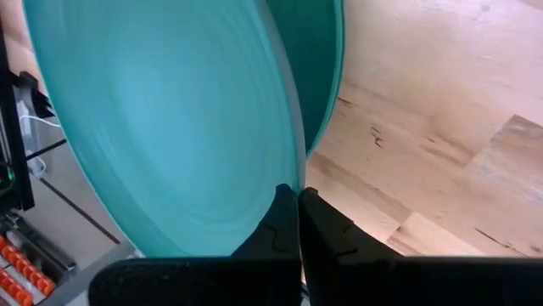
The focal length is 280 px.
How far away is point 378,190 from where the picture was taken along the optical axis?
0.208 m

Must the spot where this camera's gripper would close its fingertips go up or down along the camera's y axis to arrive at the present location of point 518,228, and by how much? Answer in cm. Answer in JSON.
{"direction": "down", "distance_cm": 2.8}

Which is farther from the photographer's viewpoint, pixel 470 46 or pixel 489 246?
pixel 489 246

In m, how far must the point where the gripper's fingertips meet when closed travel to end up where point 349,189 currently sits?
0.120

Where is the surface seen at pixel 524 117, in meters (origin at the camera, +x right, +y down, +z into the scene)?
(0.140, -0.021, 0.152)

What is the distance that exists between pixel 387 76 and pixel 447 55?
3.4 cm

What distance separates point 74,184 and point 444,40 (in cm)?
230.0

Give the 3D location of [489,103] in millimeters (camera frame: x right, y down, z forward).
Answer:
(123, -30, 157)

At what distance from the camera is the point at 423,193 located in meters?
0.194

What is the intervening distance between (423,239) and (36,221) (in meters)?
3.133

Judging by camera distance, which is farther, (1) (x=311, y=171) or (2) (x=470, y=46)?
(1) (x=311, y=171)

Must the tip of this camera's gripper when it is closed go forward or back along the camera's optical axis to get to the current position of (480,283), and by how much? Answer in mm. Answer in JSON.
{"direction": "back", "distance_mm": 74}

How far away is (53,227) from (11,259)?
0.344 meters

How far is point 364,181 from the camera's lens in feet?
0.689

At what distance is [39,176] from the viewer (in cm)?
205.0

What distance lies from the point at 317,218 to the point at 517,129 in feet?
0.500

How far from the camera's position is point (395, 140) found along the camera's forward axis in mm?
188

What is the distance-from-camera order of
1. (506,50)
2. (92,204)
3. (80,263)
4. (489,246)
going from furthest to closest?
(80,263) → (92,204) → (489,246) → (506,50)

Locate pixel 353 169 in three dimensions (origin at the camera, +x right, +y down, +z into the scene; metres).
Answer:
(0.060, 0.011, 0.211)

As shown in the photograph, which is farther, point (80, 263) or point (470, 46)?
point (80, 263)

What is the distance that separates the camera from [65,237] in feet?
7.329

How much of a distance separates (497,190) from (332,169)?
107 mm

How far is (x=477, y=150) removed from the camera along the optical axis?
0.169m

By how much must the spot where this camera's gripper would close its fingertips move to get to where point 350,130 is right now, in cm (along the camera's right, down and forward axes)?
(4.4, -3.6, 9.0)

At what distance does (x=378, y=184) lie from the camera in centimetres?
20.6

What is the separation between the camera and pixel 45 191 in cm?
206.5

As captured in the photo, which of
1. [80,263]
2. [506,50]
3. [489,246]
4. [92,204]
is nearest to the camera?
[506,50]
